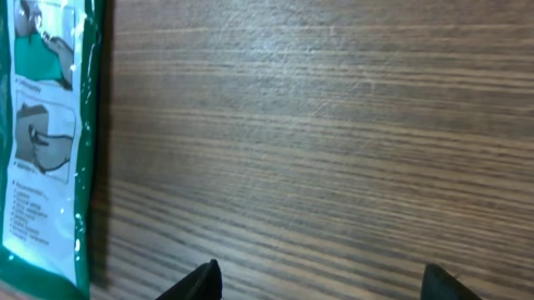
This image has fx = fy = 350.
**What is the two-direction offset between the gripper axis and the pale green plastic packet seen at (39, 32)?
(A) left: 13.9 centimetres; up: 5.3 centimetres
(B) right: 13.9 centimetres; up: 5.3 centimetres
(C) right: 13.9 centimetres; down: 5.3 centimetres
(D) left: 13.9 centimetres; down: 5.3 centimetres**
(A)

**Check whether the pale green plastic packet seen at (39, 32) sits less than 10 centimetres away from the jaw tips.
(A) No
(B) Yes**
(A)

